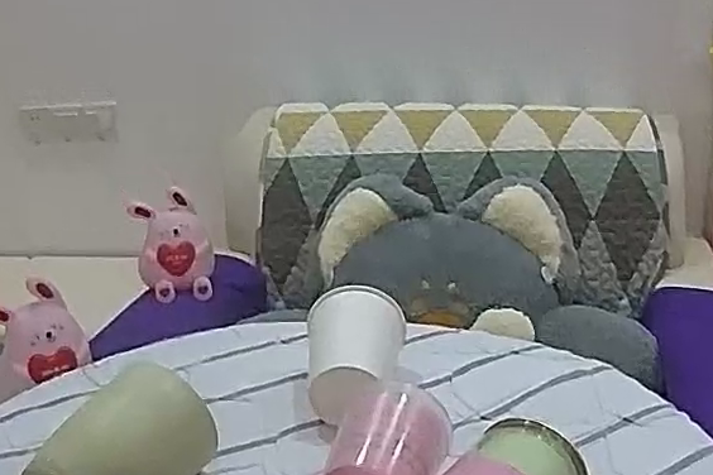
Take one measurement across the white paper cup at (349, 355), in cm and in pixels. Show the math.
Actual span ≈ 5.9 cm
Endpoints: (309, 355), (398, 355)
Span in the image = 398 - 309 = 89 px
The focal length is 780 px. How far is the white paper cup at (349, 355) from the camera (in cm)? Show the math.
Depth = focal length · actual span / span in the image = 780 · 5.9 / 89 = 51.7 cm
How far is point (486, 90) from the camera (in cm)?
128.1
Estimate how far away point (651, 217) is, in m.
1.097
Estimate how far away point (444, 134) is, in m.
1.218
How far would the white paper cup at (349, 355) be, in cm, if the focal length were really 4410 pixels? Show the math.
Depth = focal length · actual span / span in the image = 4410 · 5.9 / 89 = 292.3 cm
